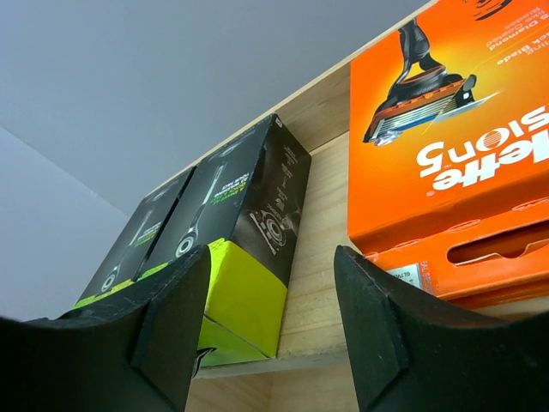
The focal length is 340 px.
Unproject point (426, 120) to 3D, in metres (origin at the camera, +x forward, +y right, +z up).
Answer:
(0.147, 0.068, 0.037)

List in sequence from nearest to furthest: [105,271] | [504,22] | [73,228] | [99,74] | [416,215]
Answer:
[416,215] < [504,22] < [105,271] < [99,74] < [73,228]

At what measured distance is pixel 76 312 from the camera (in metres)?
0.077

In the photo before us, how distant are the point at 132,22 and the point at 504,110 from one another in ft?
1.350

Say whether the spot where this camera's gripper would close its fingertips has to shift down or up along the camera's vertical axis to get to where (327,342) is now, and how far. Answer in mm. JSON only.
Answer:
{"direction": "down", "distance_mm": 50}

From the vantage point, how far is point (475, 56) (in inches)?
6.05

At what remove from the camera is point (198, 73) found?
1.379 ft

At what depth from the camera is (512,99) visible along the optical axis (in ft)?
0.402

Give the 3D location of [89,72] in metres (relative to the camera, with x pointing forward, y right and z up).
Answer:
(0.466, -0.255, 0.184)

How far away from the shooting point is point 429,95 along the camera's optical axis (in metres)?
0.159

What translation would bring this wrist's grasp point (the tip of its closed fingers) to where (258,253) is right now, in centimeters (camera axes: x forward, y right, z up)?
(4.9, -0.5, -1.0)

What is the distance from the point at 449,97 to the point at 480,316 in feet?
0.357

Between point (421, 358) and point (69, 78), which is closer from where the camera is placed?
point (421, 358)

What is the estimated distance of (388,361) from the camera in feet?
0.259

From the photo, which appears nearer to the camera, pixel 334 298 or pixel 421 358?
pixel 421 358

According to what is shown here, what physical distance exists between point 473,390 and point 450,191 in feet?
0.255

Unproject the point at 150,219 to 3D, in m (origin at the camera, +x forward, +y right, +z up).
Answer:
(0.313, -0.114, -0.013)

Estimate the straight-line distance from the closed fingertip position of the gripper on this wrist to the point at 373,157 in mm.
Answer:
64

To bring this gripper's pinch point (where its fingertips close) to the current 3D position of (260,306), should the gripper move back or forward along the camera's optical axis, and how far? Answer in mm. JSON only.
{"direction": "forward", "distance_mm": 35}

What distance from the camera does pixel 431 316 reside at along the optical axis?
0.229ft

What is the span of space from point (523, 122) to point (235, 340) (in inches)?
6.00

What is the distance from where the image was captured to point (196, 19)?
373 mm

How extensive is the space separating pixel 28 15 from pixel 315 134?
0.411m

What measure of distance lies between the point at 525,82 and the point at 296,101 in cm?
17.8

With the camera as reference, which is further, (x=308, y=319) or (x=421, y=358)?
(x=308, y=319)

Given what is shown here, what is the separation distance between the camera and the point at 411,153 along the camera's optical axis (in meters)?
0.140

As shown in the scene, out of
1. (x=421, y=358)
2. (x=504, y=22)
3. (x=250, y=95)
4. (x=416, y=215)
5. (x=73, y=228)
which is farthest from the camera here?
(x=73, y=228)
